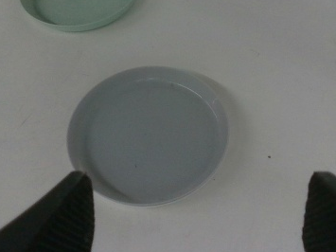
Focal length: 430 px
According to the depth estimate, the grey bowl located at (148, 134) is 19.8 inches from the camera.
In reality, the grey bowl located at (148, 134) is 7.2 inches wide.
